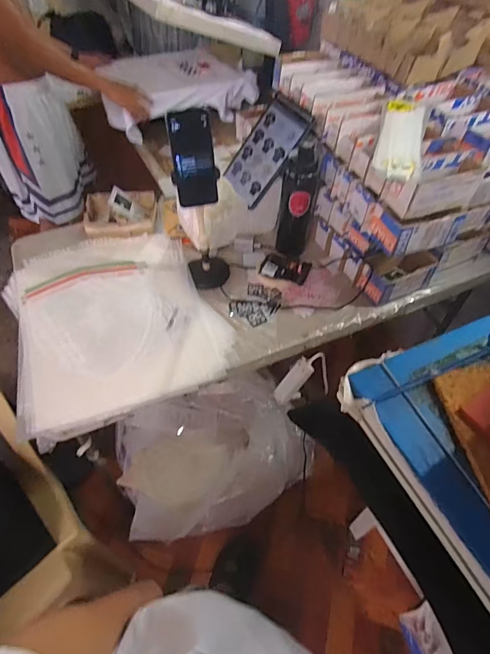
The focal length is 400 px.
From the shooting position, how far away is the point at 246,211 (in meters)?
1.031

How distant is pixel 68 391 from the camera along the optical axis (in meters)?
0.774

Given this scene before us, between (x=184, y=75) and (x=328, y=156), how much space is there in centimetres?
109.3

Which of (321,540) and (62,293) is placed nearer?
(62,293)

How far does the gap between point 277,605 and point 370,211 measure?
4.030 ft

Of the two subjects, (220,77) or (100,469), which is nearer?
(100,469)

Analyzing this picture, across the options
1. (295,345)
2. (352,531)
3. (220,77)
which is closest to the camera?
(295,345)

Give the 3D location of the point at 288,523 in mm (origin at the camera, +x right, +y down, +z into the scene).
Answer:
(150, 676, 1383)

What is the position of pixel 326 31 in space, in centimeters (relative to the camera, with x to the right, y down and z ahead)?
(23.3, -84.5, 115.0)

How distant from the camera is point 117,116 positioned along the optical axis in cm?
145.0

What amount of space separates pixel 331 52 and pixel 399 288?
2.344 feet

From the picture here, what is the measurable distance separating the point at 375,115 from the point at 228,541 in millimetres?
1277

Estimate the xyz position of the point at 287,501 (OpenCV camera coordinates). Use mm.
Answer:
(149, 611, 1412)

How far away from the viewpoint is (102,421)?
0.755 meters

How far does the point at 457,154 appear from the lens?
2.497 ft

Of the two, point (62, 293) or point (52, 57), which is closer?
point (62, 293)

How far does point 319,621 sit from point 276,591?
0.151 meters

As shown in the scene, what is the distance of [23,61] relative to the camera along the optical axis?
49.35 inches

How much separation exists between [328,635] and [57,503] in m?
0.858

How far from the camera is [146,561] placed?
1.295 meters

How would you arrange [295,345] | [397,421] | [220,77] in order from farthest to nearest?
[220,77]
[295,345]
[397,421]

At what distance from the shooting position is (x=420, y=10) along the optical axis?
3.446ft

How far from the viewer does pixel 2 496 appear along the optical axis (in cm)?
99.3
